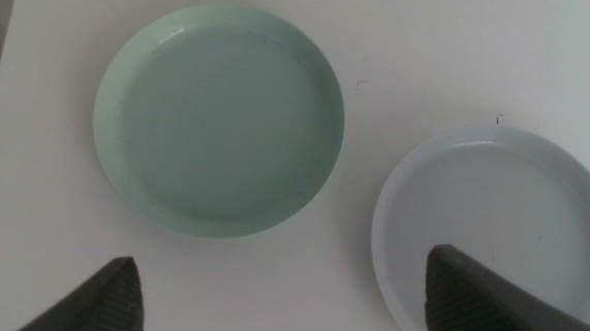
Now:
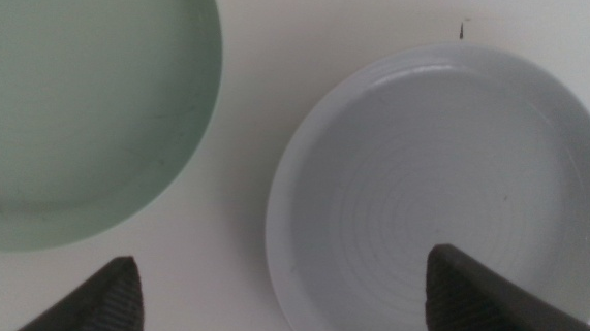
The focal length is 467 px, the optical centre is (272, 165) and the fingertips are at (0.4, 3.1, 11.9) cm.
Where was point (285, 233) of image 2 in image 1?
[383, 250]
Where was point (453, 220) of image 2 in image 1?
[502, 250]
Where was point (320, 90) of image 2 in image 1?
[403, 153]
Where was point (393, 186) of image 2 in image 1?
[457, 222]
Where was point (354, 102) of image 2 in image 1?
[426, 162]
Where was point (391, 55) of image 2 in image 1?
[450, 130]
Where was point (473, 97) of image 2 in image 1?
[510, 162]
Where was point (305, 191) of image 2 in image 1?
[395, 221]
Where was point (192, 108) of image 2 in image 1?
[320, 160]
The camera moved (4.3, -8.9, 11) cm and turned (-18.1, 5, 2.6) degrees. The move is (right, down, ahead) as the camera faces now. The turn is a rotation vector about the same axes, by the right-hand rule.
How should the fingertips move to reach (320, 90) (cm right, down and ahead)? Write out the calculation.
In image 1: (403, 153)
Lens distortion: small
With the camera's turn undone = (403, 153) rotated by (18.1, -5, -2.6) degrees = (362, -5)
Shift in y = -5 - 90 = -95 px
Pixels from centre = -5 - 165 = -170 px
Depth = (focal length × move down - pixels from centre × move ahead) / shift = (467 × (-8.9) - (-170) × 11) / (-95) = (-4156.3 - (-1870)) / (-95) = -2286.3 / (-95) = 24.1 cm
Right of the camera = (x - centre x) × depth / focal length = (320 - 272) × 24.1 / 467 = 2.5 cm
Down from the camera = (y - centre y) × depth / focal length = (90 - 165) × 24.1 / 467 = -3.9 cm
Offset = (right, down, depth) - fingertips = (2.5, -3.9, 24.1) - (0.4, 3.1, 11.9) = (2.1, -7.0, 12.2) cm
Is that point where the fingertips would close? no
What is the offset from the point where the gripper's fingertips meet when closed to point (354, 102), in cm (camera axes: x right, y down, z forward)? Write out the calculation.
In image 1: (426, 162)
Lens distortion: small
With the camera's turn undone = (426, 162) rotated by (18.1, -5, -2.6) degrees = (385, 5)
Shift in y = 5 - 102 = -97 px
Pixels from centre = 5 - 165 = -160 px
Depth = (focal length × move down - pixels from centre × move ahead) / shift = (467 × (-8.9) - (-160) × 11) / (-97) = (-4156.3 - (-1760)) / (-97) = -2396.3 / (-97) = 24.7 cm
Right of the camera = (x - centre x) × depth / focal length = (354 - 272) × 24.7 / 467 = 4.3 cm
Down from the camera = (y - centre y) × depth / focal length = (102 - 165) × 24.7 / 467 = -3.3 cm
Offset = (right, down, depth) - fingertips = (4.3, -3.3, 24.7) - (0.4, 3.1, 11.9) = (3.9, -6.4, 12.8) cm
Is that point where the fingertips would close? no
